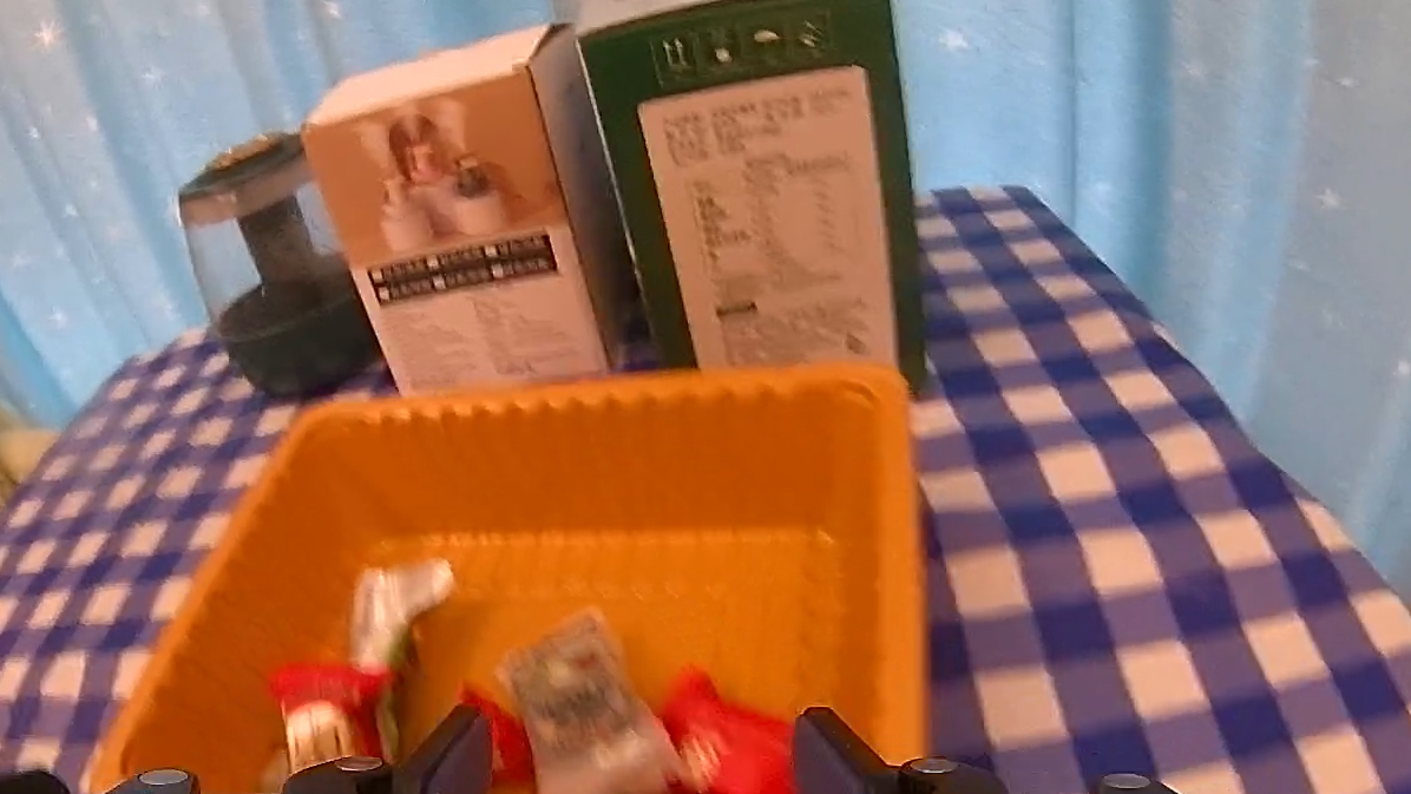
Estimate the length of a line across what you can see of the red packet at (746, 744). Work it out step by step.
True size: about 3.3 cm
Edge pixels: (702, 793), (774, 716)
Size in pixels = sqrt((774 - 702)^2 + (793 - 716)^2) = 105 px
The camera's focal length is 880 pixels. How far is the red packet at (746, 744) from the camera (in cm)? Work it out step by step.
Distance = focal length * true size / size in pixels = 880 * 3.3 / 105 = 27.7 cm
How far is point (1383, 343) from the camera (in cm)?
55.9
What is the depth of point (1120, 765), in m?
0.257
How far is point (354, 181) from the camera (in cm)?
43.6
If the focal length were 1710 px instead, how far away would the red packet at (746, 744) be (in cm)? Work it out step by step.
Distance = focal length * true size / size in pixels = 1710 * 3.3 / 105 = 53.7 cm
